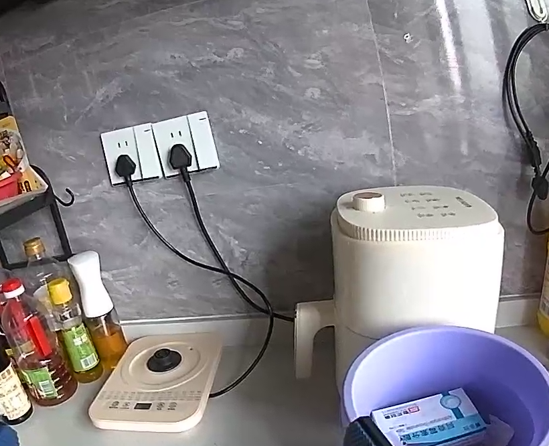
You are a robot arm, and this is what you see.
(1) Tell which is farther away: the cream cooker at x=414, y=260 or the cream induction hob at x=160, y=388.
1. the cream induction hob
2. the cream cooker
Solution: 1
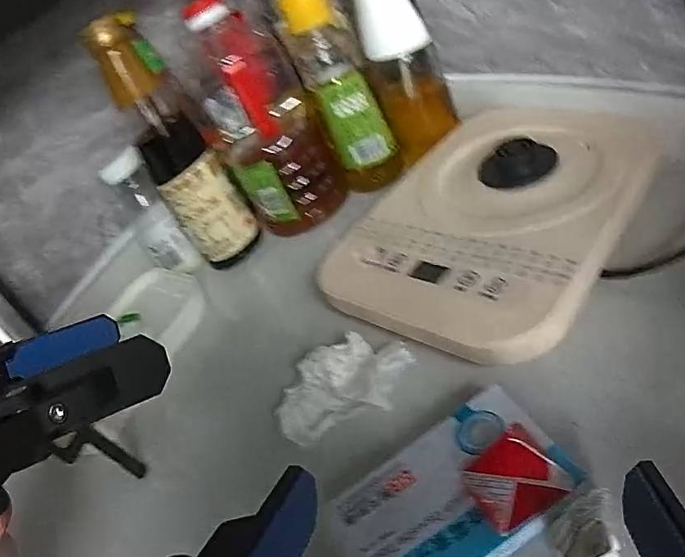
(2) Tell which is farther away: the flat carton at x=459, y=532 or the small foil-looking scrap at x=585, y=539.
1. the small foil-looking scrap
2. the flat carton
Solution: 2
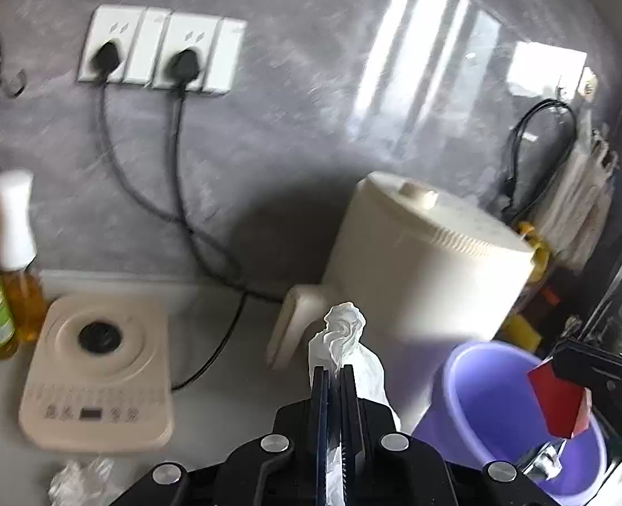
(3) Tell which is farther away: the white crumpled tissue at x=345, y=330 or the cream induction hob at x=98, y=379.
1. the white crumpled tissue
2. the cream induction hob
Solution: 2
